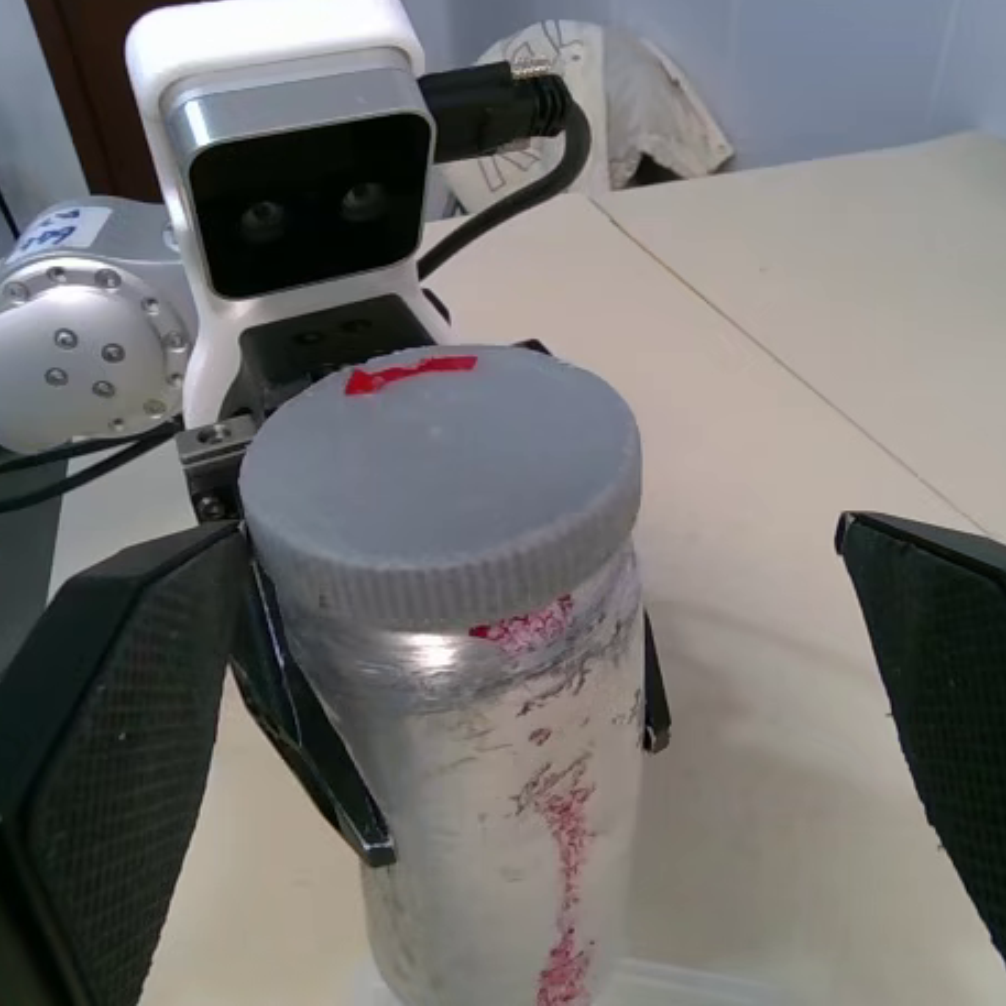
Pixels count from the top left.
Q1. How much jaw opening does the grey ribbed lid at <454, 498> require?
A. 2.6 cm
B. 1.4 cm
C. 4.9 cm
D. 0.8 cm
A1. C

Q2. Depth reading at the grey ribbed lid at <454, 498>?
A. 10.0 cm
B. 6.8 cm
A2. A

